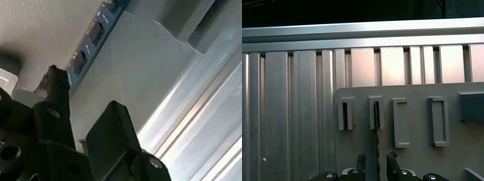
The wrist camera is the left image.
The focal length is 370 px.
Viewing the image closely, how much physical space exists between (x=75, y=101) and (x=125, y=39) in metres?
0.040

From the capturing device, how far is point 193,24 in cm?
16.2

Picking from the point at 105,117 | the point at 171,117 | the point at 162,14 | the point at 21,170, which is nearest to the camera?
the point at 21,170

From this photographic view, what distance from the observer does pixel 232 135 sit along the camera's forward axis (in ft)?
0.733

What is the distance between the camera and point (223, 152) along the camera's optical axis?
22.9cm

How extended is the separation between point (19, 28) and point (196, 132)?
0.379ft

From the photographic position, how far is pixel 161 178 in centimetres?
12.1

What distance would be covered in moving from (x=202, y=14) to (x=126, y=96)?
0.058 meters

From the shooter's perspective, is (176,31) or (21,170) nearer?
(21,170)

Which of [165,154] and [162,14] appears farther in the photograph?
[165,154]

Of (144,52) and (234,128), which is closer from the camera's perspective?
(144,52)

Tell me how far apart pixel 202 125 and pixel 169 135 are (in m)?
0.019

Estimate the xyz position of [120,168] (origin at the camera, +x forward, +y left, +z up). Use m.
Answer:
(0.128, 0.000, -0.027)

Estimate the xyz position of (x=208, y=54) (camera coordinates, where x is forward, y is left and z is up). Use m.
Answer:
(0.199, -0.044, 0.018)

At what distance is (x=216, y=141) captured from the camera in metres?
0.224

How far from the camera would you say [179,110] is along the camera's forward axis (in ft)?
0.691

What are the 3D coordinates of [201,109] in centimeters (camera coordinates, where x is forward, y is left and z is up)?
(21.3, -4.4, -1.1)

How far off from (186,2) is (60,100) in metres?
0.075

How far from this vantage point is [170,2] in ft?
0.587

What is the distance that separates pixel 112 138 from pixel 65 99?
1.00 inches

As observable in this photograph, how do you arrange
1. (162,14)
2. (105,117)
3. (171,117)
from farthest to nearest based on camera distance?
(171,117) > (162,14) > (105,117)

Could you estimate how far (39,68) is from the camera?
18.1 centimetres

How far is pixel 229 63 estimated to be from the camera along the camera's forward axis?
0.666 ft
